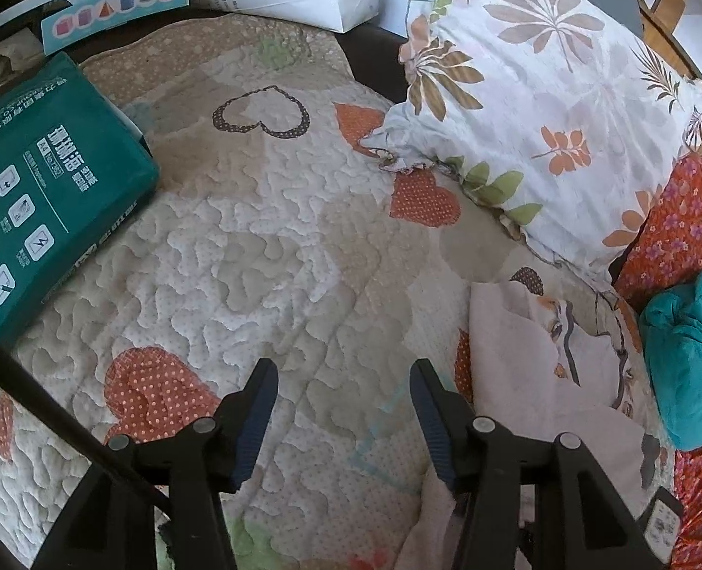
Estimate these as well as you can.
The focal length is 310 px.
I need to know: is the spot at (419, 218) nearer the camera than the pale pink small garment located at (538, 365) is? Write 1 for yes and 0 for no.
0
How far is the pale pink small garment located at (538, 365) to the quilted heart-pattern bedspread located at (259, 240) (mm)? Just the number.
264
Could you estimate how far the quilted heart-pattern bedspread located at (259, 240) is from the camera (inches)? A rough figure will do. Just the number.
9
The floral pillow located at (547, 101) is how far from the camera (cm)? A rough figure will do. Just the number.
26
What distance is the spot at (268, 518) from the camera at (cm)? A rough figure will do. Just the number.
13
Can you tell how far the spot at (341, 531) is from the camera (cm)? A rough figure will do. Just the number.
14
